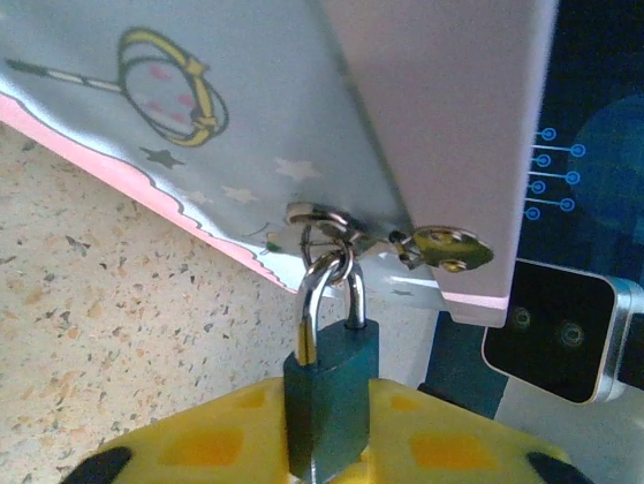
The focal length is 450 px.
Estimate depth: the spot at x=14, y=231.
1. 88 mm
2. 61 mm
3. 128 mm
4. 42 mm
1

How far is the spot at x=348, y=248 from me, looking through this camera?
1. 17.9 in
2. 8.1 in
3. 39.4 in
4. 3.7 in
4

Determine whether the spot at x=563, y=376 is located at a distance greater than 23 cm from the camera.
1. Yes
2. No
2

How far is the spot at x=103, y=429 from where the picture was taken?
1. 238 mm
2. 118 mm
2

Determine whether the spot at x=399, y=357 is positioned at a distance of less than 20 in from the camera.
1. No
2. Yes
2

